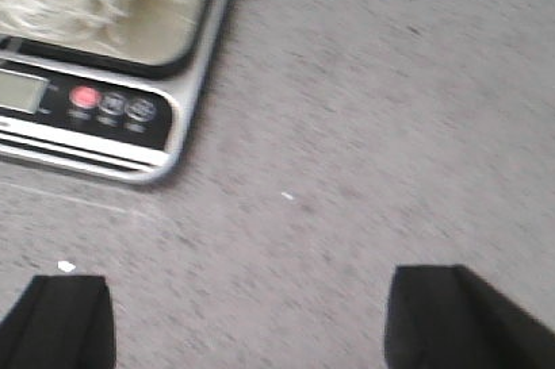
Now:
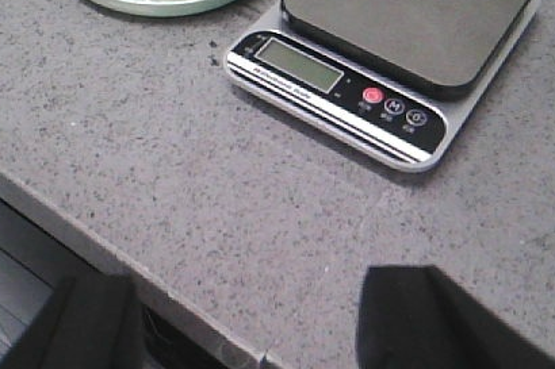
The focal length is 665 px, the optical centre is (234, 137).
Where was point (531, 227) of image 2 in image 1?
[295, 193]
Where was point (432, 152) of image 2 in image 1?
[169, 149]
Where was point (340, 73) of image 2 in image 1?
[42, 80]
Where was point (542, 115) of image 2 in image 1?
[281, 51]
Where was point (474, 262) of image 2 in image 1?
[245, 258]
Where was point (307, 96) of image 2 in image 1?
[9, 125]
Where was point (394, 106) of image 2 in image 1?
[113, 103]
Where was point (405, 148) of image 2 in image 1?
[138, 154]
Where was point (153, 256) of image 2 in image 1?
out of view
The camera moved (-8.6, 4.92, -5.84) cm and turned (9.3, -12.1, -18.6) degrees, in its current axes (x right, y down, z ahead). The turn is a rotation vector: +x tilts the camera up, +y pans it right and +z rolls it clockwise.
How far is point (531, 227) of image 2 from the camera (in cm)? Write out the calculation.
In image 1: (295, 193)
Lens distortion: small
Without the rotation = (295, 193) rotated by (-9.3, 12.1, 18.6) degrees = (402, 349)
Parallax in x = 402 - 531 = -129 px
Pixels from centre = 402 - 234 = 168 px
Depth = (focal length * move right - pixels from centre * move ahead) / parallax = (665 * (-8.6) - 168 * (-5.84)) / (-129) = (-5719 - (-981.12)) / (-129) = -4737.88 / (-129) = 36.7 cm
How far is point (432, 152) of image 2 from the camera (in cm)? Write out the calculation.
In image 1: (169, 149)
Lens distortion: small
Without the rotation = (169, 149) rotated by (-9.3, 12.1, 18.6) degrees = (290, 258)
Parallax in x = 290 - 432 = -142 px
Pixels from centre = 290 - 234 = 56 px
Depth = (focal length * move right - pixels from centre * move ahead) / parallax = (665 * (-8.6) - 56 * (-5.84)) / (-142) = (-5719 - (-327.04)) / (-142) = -5391.96 / (-142) = 38.0 cm
